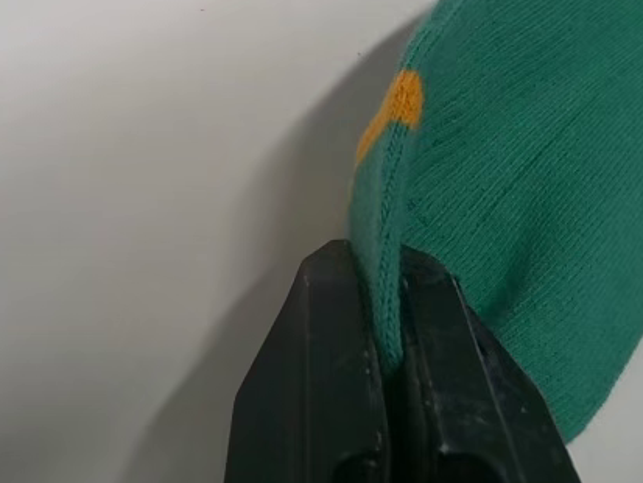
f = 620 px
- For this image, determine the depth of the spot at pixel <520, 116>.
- 0.121 m.
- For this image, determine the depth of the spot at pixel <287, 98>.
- 0.107 m.
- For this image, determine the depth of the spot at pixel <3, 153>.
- 0.088 m.
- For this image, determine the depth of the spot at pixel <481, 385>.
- 0.066 m.
